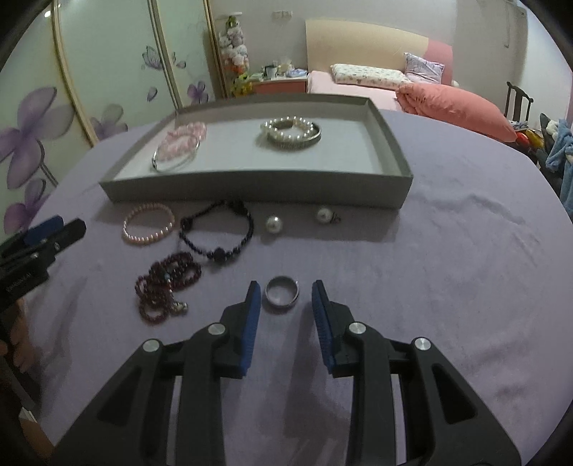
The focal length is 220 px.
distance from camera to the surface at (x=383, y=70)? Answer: 139.0 cm
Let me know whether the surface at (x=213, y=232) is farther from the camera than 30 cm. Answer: no
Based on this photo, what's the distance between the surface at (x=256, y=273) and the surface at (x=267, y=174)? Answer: 7.1 cm
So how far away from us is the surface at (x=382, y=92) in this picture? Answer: 124.2 cm
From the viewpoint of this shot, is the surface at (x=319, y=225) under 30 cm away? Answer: yes
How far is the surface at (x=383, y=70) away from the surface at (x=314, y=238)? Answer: 206.5 cm
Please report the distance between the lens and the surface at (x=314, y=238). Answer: 15.8 cm
